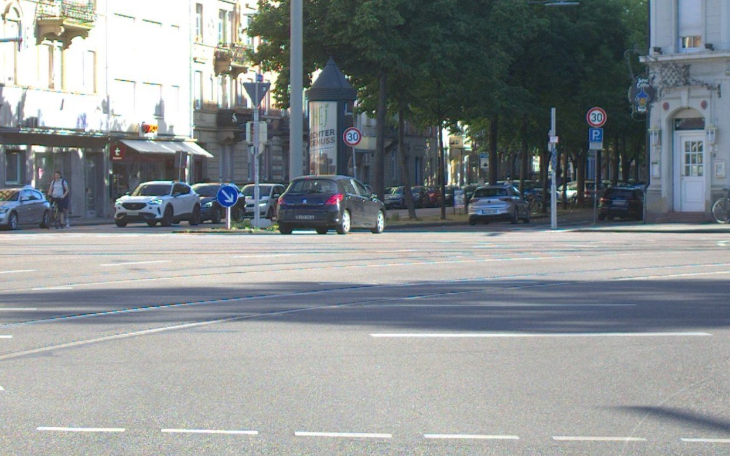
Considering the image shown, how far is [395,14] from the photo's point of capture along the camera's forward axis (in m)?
65.9

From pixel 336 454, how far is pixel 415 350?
18.5 ft

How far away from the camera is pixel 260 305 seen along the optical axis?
66.4ft

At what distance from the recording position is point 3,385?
1301cm

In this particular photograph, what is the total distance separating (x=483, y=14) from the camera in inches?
2711

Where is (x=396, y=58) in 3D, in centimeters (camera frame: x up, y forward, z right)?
(584, 6960, 108)

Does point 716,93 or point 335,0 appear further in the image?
point 335,0

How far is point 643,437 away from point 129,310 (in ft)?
30.1

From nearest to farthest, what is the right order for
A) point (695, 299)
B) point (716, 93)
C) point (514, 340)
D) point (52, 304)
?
point (514, 340)
point (52, 304)
point (695, 299)
point (716, 93)

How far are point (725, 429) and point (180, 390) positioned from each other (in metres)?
3.49

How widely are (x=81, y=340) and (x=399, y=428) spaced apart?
17.9ft

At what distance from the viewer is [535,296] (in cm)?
2179

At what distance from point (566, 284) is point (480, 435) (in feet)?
41.9

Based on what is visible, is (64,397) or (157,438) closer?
(157,438)

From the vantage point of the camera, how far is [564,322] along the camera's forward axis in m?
18.7

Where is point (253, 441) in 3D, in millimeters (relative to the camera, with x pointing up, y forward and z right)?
(-1118, 10587, -587)

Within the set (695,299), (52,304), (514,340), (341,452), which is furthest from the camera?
(695,299)

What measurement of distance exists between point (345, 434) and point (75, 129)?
69408 mm

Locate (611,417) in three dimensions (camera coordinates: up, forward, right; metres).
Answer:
(-1.12, 12.02, 1.47)

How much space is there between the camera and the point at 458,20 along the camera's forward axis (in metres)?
69.0

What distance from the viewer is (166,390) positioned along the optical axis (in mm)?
12856

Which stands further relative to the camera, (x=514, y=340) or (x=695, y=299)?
(x=695, y=299)

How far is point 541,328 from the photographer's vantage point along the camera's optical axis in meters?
18.1
